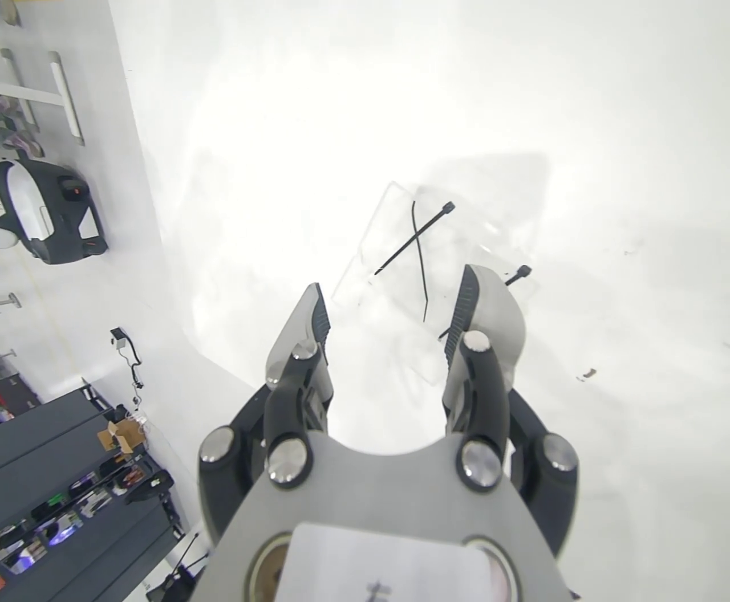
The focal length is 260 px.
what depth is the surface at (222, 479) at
2.5 inches.
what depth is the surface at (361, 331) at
9.1 inches.
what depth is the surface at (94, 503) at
137.9 inches.
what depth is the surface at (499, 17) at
5.0 inches.
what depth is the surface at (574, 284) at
5.8 inches.
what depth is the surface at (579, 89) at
4.8 inches.
